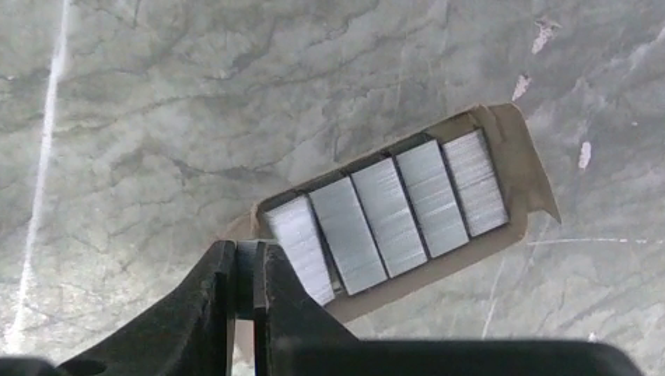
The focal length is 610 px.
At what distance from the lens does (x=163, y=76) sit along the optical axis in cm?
15.5

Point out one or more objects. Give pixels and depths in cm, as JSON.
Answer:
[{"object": "tan card tray", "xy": [521, 167], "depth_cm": 18.1}]

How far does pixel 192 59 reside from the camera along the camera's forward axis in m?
0.16

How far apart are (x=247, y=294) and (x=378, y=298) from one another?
0.07m

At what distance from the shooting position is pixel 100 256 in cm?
16.4

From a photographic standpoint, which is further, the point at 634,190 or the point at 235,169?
the point at 634,190

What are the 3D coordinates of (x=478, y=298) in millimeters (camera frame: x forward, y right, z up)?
(199, 46, -35)

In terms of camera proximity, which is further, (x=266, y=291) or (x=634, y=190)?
(x=634, y=190)

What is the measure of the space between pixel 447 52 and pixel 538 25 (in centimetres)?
2.8

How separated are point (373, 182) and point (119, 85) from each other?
0.241 feet

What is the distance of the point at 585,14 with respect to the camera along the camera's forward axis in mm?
181

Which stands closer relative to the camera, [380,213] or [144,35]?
[144,35]

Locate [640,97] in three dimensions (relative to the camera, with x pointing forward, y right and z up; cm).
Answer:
(19.3, 9.2, 2.8)

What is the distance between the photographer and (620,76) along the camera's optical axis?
0.19 m

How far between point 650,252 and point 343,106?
0.386ft

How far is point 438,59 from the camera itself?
0.568ft

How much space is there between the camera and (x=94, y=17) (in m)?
0.15

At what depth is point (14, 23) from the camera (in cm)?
14.2
